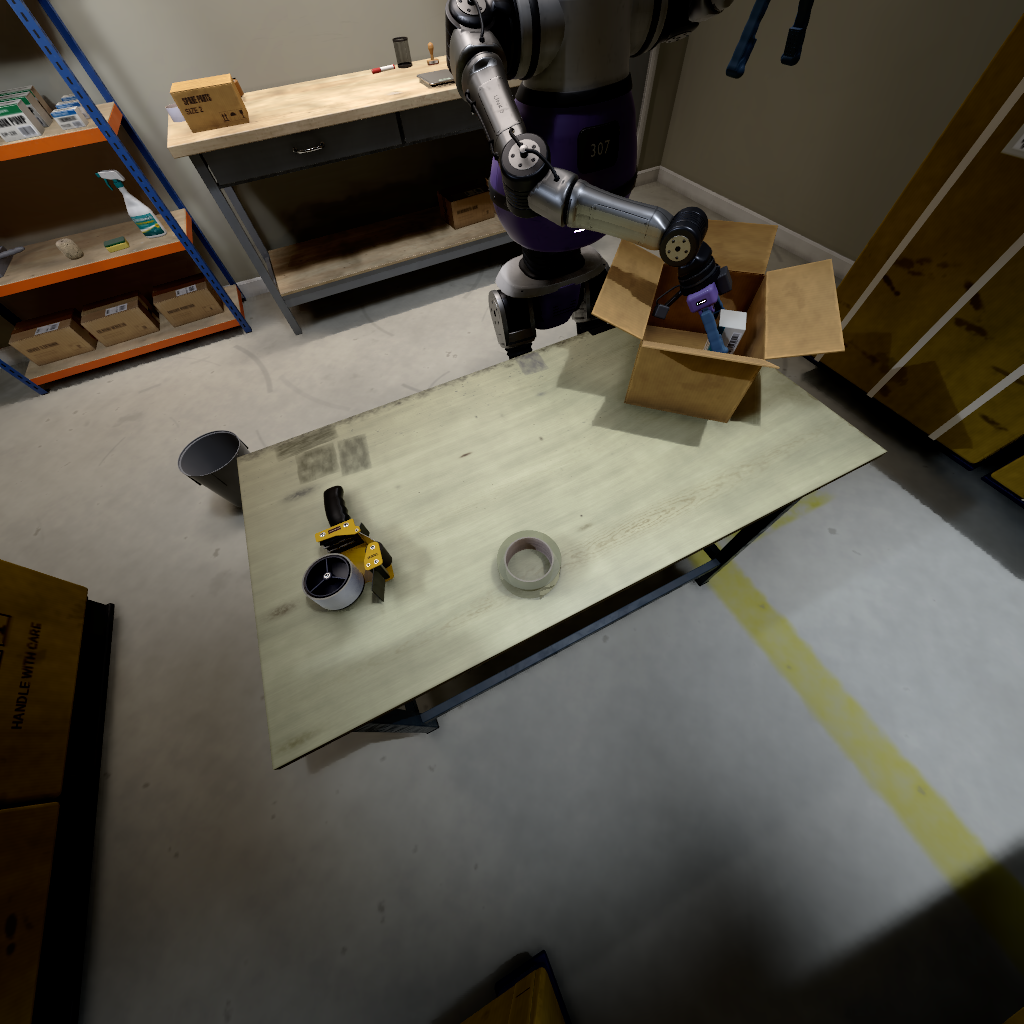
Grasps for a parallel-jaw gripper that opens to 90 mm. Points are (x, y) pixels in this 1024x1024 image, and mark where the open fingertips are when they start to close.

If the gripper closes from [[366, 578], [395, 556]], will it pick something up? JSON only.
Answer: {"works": true}

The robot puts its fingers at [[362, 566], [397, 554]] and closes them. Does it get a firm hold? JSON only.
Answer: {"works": true}

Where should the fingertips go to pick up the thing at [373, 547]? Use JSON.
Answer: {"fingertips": [[364, 572], [395, 558]]}

